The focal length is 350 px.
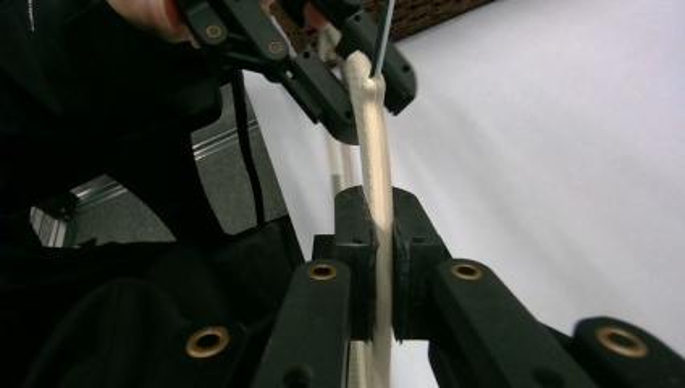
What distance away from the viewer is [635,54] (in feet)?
0.881

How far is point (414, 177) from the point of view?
0.244 meters

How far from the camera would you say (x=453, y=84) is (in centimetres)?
29.3

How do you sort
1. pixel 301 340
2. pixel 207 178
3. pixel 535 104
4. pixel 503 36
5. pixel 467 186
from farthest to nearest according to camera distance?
pixel 207 178 → pixel 503 36 → pixel 535 104 → pixel 467 186 → pixel 301 340

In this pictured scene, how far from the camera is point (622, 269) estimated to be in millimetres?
178

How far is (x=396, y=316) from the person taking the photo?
0.082 meters

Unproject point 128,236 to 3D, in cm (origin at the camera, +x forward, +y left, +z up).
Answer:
(127.3, 77.8, -15.7)

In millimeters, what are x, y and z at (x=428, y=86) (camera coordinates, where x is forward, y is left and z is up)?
(299, -74, 91)

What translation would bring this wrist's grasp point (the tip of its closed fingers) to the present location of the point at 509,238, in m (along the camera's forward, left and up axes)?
(0.089, -0.088, -0.019)

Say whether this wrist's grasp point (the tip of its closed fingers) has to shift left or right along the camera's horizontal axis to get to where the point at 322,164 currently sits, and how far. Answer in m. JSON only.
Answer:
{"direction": "left", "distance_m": 0.024}

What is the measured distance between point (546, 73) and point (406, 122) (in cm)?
11.8

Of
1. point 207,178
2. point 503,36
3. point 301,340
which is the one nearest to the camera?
point 301,340

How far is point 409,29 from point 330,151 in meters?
0.159

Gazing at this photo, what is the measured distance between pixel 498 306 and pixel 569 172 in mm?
199

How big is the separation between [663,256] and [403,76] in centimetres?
16.4

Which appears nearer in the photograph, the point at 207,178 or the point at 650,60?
the point at 650,60

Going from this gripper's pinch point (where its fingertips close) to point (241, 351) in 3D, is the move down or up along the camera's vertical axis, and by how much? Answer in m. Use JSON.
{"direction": "down", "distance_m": 0.018}

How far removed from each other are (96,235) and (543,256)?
153.8 cm

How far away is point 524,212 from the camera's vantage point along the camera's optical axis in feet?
0.685

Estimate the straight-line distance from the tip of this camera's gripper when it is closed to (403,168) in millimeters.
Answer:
145

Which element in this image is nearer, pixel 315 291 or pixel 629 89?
pixel 315 291

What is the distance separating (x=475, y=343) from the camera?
5.4 centimetres

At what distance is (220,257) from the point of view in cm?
37.8

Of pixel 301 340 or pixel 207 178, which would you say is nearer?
pixel 301 340

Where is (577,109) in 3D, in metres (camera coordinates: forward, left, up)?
(0.248, -0.168, 0.060)

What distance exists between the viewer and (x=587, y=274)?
7.10 inches

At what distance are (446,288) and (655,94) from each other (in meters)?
0.277
